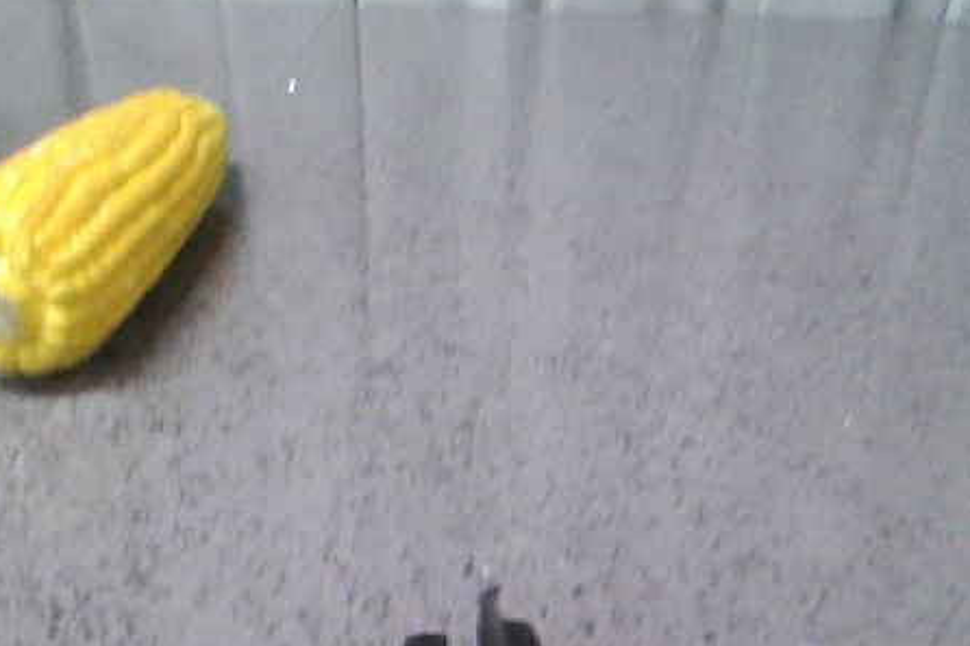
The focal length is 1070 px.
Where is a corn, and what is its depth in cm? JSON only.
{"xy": [46, 253], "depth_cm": 27.3}
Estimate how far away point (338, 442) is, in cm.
27.0
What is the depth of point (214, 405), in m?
0.285
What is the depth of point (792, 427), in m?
0.280
